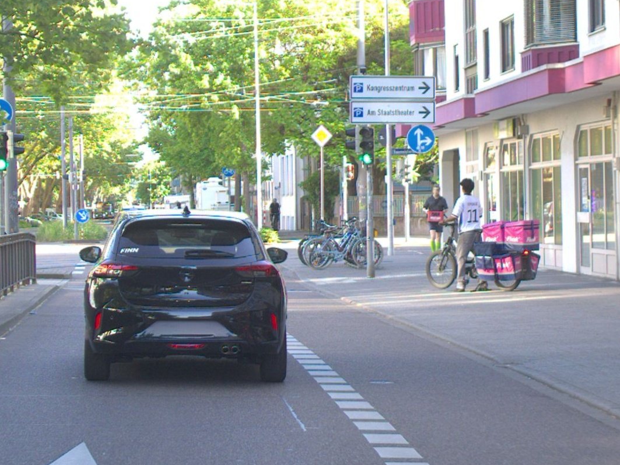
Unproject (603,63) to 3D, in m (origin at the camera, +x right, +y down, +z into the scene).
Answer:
(4.78, -2.75, 32.85)

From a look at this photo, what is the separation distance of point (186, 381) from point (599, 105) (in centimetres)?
2333

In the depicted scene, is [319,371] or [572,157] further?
[572,157]

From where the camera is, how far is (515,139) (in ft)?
159

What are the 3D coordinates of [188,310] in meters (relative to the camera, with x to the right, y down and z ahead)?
(-0.96, 0.61, 15.76)

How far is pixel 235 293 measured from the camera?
1582 centimetres

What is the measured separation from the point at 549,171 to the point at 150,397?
2996cm

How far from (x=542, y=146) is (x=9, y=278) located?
728 inches

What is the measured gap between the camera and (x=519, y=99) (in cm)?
4072

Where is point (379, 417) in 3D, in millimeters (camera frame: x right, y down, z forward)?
(501, 1311, 14332)

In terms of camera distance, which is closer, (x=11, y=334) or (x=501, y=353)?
(x=501, y=353)

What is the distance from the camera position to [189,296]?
51.8 ft

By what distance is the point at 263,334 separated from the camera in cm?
1571

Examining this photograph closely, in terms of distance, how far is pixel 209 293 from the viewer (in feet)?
52.1

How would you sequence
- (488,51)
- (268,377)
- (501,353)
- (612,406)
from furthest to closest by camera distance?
(488,51), (501,353), (268,377), (612,406)

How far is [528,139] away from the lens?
155 ft

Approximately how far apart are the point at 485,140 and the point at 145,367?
37611 mm

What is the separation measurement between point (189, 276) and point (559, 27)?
81.9 ft

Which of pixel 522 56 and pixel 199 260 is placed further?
pixel 522 56

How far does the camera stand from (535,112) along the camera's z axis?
44569 mm

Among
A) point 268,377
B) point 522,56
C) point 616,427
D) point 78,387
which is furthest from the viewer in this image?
point 522,56

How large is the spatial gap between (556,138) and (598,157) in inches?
160

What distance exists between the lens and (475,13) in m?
54.3
